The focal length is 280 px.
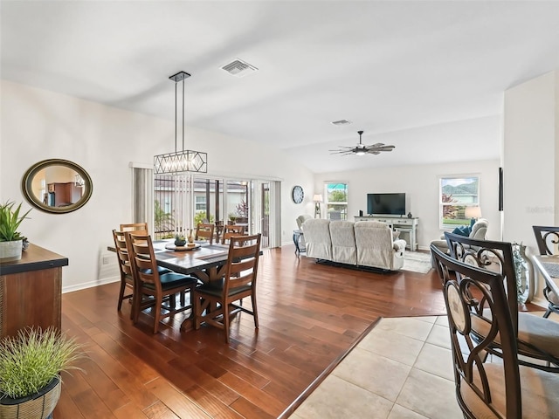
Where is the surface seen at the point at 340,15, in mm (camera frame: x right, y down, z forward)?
(508, -1626, 2346)

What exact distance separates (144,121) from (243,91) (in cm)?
218

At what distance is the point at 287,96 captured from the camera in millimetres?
4180

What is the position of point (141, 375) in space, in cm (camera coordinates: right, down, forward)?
(-107, 129, 217)

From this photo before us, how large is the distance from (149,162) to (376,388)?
4801mm

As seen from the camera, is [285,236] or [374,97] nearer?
[374,97]

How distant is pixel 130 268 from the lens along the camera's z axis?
316cm

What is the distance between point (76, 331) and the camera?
292 centimetres

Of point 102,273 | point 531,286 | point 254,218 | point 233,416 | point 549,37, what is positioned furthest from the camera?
point 254,218

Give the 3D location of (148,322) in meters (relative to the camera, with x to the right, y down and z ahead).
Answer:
(-1.46, 1.26, 3.13)

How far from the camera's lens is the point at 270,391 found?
6.58ft

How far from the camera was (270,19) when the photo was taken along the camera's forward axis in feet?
7.84

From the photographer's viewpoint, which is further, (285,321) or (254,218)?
(254,218)

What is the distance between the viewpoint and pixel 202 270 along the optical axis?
2.79m

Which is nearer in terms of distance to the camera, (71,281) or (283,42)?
(283,42)

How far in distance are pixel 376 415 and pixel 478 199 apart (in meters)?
7.13

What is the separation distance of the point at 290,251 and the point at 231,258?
482 cm

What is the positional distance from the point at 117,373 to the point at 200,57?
120 inches

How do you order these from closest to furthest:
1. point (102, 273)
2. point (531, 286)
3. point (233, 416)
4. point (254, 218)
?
1. point (233, 416)
2. point (531, 286)
3. point (102, 273)
4. point (254, 218)

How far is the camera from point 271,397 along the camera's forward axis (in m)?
1.95

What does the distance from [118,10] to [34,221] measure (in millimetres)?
3184

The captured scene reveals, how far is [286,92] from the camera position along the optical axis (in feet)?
13.3

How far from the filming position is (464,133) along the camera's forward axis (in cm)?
611
